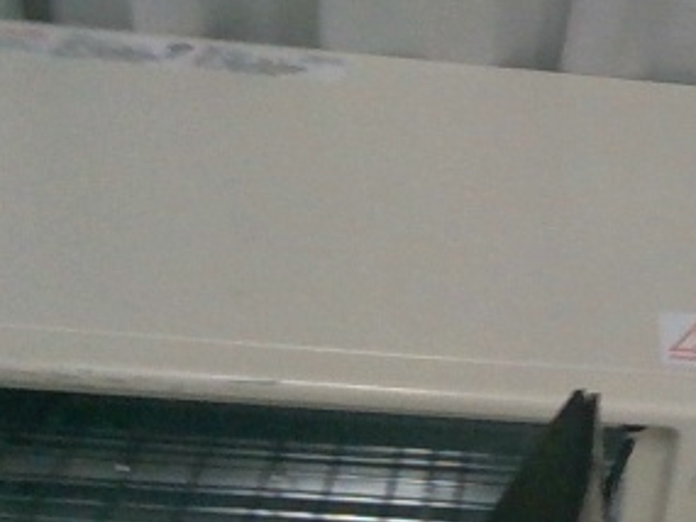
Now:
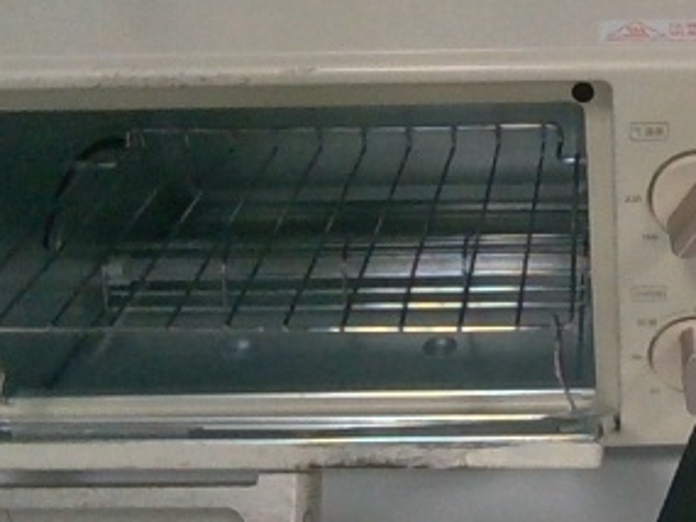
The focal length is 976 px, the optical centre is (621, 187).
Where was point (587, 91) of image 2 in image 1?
[642, 428]
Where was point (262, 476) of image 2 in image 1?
out of view
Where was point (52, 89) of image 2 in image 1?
out of view
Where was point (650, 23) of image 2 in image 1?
out of view
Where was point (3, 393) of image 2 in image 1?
out of view
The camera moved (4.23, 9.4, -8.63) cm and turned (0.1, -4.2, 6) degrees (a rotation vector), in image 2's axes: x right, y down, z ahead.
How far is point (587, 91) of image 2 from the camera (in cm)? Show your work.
Same point in image 1: (642, 428)
Lens distortion: small
Corrected for the turn = (642, 428) rotated by (-0.1, 4.2, -6) degrees = (739, 424)
Disparity in y = 424 − 91 = 333 px
Pixels from centre = 424 − 187 = 237 px
Depth = (focal length × move down − pixels from centre × move ahead) ÷ disparity = (976 × 9.4 − 237 × (-8.63)) ÷ 333 = (9174.4 − (-2045.31)) ÷ 333 = 11219.71 ÷ 333 = 33.7 cm
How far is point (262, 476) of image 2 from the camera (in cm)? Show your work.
Same point in image 1: out of view, so can't triangulate
Estimated depth ≈ 26.5 cm
